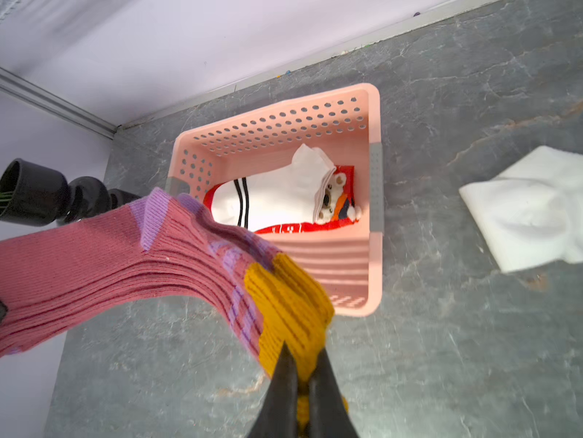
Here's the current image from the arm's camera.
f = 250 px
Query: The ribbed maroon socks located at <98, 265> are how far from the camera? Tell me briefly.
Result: Looks like 164 mm.
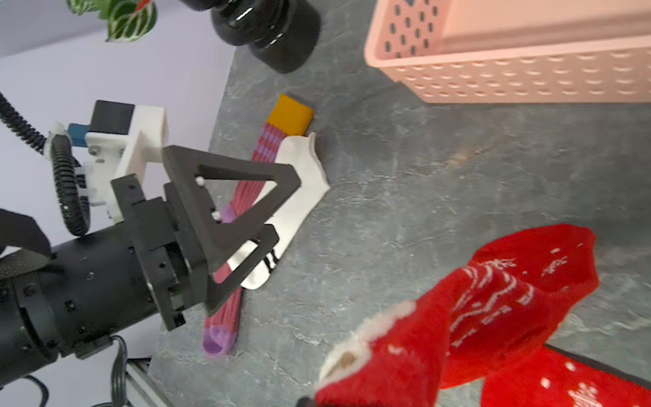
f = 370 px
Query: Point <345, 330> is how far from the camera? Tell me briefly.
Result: Looks like 340 mm.
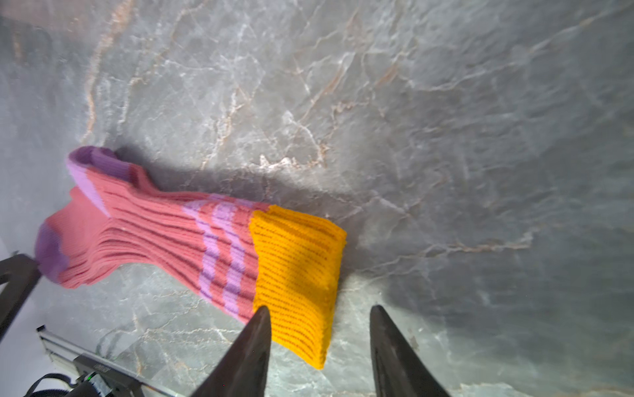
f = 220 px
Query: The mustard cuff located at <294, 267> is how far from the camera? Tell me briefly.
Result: Looks like 106 mm.
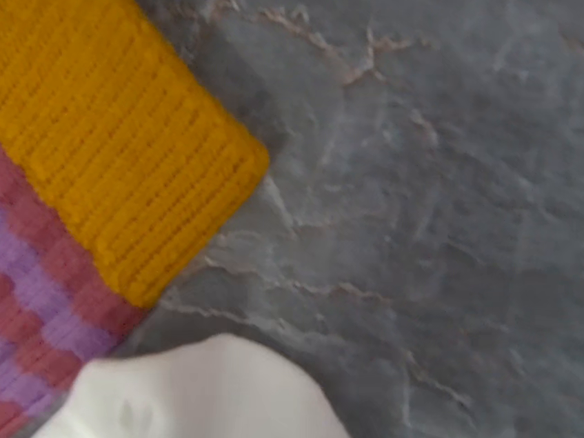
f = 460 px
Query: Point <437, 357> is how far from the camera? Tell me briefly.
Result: Looks like 90 mm.
